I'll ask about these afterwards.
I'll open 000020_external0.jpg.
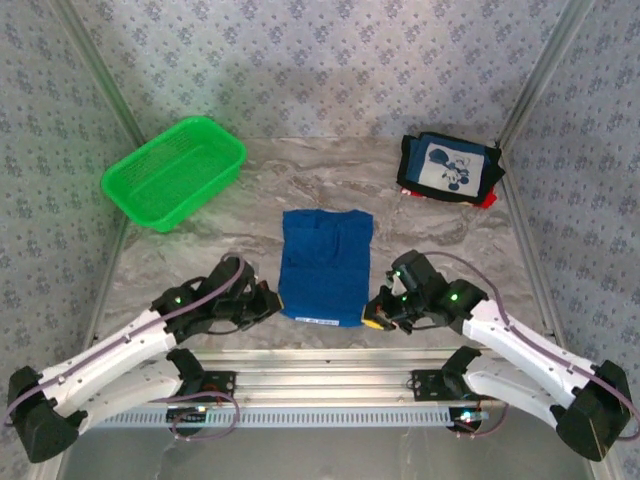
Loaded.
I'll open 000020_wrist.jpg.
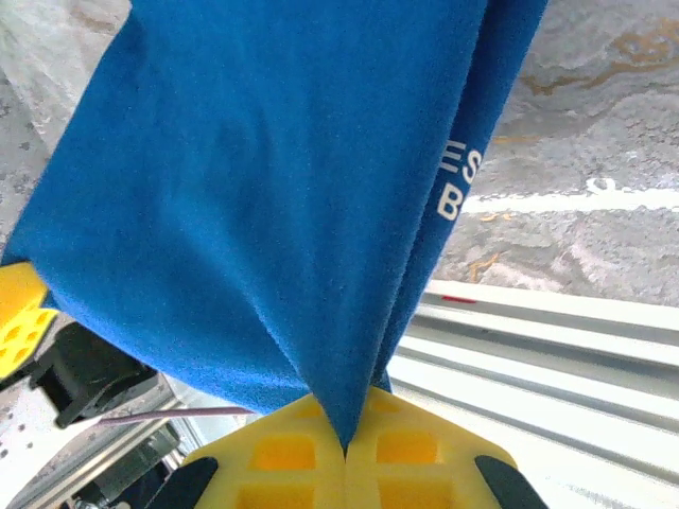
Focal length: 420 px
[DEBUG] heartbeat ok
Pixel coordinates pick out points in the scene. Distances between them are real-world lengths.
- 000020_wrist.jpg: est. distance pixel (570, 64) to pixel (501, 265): 3 in
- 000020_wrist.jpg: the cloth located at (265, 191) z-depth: 6 in
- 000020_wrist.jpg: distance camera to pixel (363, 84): 5 in
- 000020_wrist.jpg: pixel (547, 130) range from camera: 6 in
